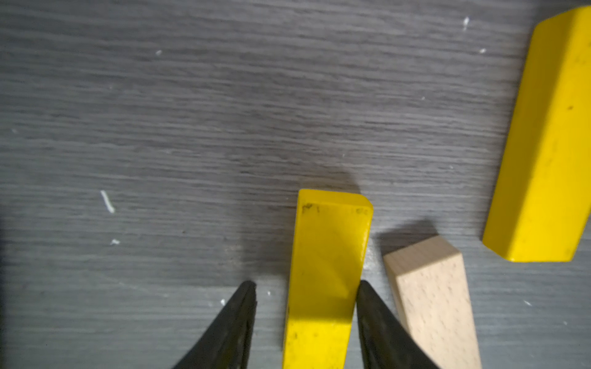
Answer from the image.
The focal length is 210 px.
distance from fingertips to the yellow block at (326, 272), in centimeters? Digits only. 2.6
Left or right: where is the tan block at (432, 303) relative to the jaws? right
